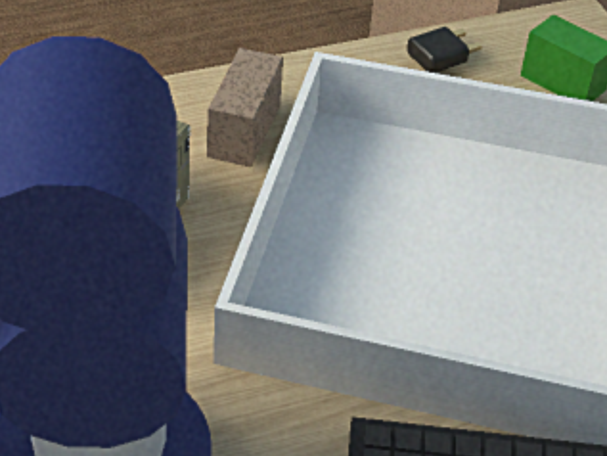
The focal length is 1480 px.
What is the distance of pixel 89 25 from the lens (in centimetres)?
259.3

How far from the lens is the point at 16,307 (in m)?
0.74

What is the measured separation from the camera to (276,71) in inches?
46.23

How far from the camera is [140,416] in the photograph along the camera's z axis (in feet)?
2.66

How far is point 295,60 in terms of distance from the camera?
1267 mm

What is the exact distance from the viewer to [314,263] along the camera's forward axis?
1.09 meters

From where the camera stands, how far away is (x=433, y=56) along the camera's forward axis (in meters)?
1.25

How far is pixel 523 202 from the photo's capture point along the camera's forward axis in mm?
1149

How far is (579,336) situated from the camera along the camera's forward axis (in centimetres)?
105.2
